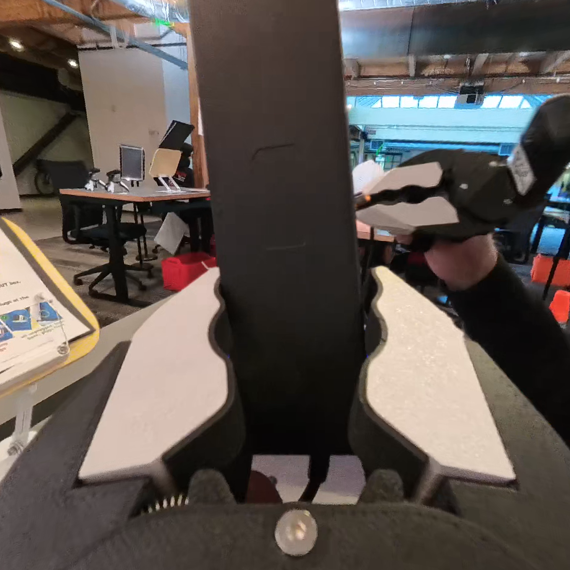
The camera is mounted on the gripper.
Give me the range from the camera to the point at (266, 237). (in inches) 4.3
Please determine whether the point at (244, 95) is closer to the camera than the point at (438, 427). Nope.
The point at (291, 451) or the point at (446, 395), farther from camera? point at (291, 451)
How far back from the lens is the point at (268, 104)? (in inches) 4.2
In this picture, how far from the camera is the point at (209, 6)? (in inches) 4.1
